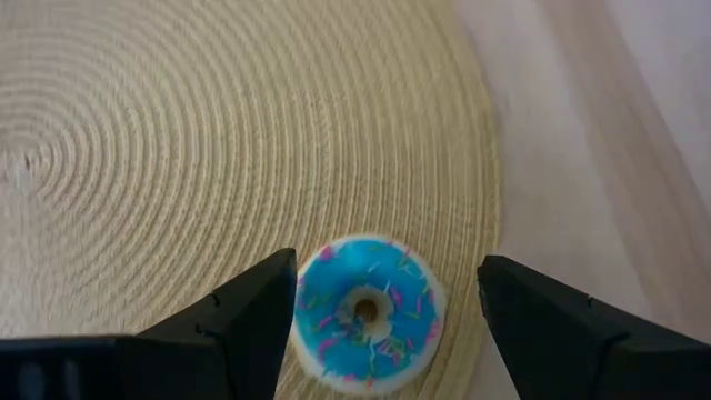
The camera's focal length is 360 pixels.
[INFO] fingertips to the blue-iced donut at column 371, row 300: 1.2 centimetres
